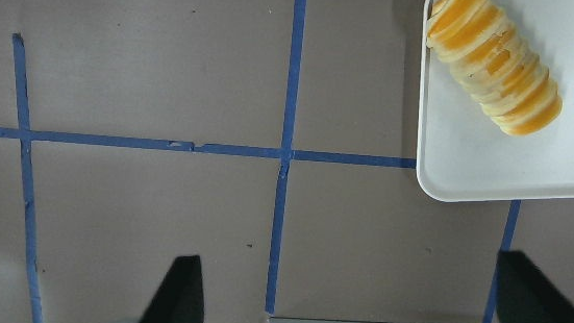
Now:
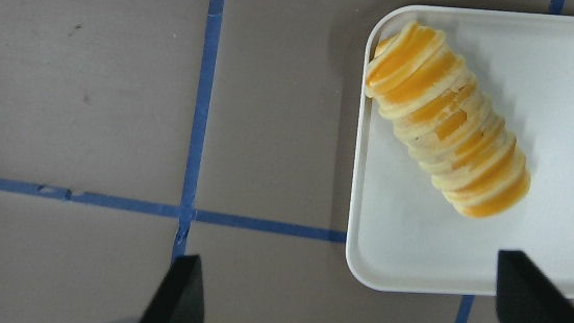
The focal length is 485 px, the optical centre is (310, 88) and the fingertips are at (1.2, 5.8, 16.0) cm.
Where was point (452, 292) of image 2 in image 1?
[503, 199]
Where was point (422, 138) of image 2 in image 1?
[475, 74]
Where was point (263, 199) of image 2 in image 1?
[346, 138]
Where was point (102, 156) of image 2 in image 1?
[217, 113]
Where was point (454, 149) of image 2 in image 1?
[501, 81]
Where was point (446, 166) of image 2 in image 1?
[495, 95]
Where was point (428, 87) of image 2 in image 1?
[478, 33]
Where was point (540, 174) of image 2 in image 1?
[568, 98]
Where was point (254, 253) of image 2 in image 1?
[342, 182]
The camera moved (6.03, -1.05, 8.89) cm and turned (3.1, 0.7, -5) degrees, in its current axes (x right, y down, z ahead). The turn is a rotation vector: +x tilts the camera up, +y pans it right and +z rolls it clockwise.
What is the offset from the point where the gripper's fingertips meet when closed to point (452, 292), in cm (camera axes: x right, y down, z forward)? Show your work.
In image 1: (503, 199)
Lens distortion: small
Corrected for the turn = (503, 199) rotated by (-3.1, -0.7, 5) degrees = (487, 243)
Parallax in y = 243 - 292 = -49 px
Pixels from centre = 243 - 88 = 155 px
Depth = (focal length · move down - pixels from centre · move ahead) / parallax = (485 · (-1.05) - 155 · 8.89) / (-49) = (-509.25 - 1377.95) / (-49) = -1887.2 / (-49) = 38.5 cm
Right of the camera = (x - centre x) · depth / focal length = (452 - 310) · 38.5 / 485 = 11.3 cm
Down from the camera = (y - centre y) · depth / focal length = (292 - 88) · 38.5 / 485 = 16.2 cm
From the fingertips = (right, down, depth) - fingertips = (11.3, 16.2, 38.5) - (1.2, 5.8, 16.0) = (10.1, 10.4, 22.5) cm
If I closed now, would that point be between the fingertips? no
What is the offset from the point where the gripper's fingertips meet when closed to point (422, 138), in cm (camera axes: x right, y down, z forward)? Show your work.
In image 1: (475, 74)
Lens distortion: small
Corrected for the turn = (475, 74) rotated by (-3.1, -0.7, 5) degrees = (468, 114)
Parallax in x = 468 - 422 = 46 px
Pixels from centre = 468 - 310 = 158 px
Depth = (focal length · move right - pixels from centre · move ahead) / parallax = (485 · 6.03 - 158 · 8.89) / 46 = (2924.55 - 1404.62) / 46 = 1519.93 / 46 = 33.0 cm
Right of the camera = (x - centre x) · depth / focal length = (422 - 310) · 33.0 / 485 = 7.6 cm
Down from the camera = (y - centre y) · depth / focal length = (138 - 88) · 33.0 / 485 = 3.4 cm
From the fingertips = (right, down, depth) - fingertips = (7.6, 3.4, 33.0) - (1.2, 5.8, 16.0) = (6.4, -2.4, 17.0) cm
If I closed now, would that point be between the fingertips? no
